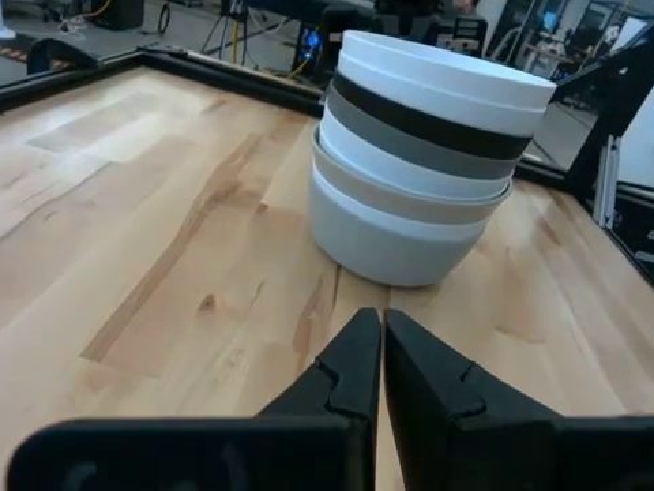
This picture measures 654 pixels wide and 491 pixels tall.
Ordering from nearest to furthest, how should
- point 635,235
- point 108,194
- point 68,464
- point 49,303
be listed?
point 68,464, point 49,303, point 108,194, point 635,235

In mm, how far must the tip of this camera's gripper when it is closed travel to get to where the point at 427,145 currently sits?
188

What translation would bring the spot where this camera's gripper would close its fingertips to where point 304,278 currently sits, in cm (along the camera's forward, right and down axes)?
(19.7, -2.9, 0.3)

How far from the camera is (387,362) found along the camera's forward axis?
91 millimetres

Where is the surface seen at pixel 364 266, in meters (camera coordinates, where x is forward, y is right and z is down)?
(0.318, 0.027, 0.015)

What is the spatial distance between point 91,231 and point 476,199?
10.01 inches

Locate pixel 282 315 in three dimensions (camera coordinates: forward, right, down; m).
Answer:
(0.271, -0.027, 0.043)

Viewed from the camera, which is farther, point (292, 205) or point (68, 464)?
point (292, 205)

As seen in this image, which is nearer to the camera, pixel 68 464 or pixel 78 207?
pixel 68 464

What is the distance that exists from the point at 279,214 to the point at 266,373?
165 millimetres

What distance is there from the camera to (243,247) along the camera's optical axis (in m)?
0.32

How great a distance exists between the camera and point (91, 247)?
27.6cm

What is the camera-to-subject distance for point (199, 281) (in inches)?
10.89

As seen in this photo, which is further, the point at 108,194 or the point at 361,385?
the point at 108,194

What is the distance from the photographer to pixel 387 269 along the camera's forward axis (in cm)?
31.7

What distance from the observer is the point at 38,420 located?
0.617ft

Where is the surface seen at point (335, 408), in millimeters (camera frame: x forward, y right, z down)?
(60, 1, 22)

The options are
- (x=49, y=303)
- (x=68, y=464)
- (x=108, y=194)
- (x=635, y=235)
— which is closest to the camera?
(x=68, y=464)

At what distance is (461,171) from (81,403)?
0.24 m

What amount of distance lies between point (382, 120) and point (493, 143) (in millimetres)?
71

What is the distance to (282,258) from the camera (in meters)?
0.32

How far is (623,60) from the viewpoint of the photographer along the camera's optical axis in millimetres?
652

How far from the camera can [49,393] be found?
197 mm

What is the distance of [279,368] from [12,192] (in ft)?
0.73

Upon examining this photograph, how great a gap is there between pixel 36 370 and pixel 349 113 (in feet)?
0.74

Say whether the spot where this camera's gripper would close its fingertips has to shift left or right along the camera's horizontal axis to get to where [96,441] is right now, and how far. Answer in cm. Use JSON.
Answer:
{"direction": "left", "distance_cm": 3.2}

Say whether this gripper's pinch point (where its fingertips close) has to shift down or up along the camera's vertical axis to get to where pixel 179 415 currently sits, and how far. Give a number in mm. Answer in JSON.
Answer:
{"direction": "down", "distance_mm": 59}
